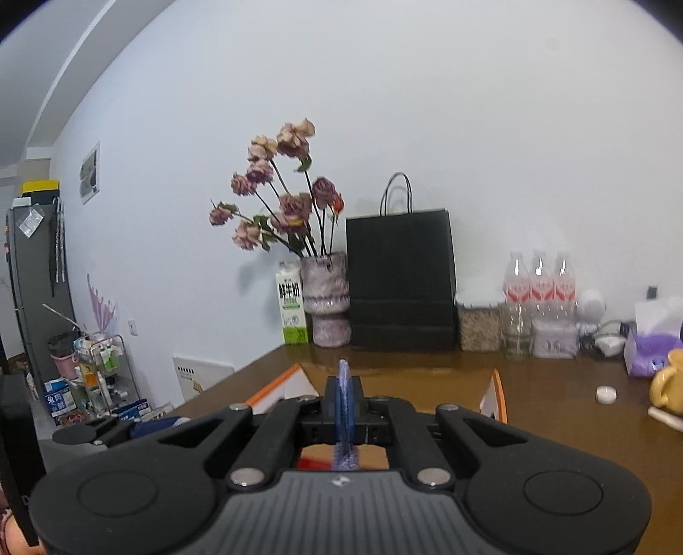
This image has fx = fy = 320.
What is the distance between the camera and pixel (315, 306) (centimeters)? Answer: 82.9 cm
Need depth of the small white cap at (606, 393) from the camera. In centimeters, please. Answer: 38.3 cm
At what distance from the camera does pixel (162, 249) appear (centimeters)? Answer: 124.6 cm
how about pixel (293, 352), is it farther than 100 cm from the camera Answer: No
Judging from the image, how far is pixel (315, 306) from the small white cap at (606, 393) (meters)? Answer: 0.699 m
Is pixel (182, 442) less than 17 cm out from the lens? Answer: Yes
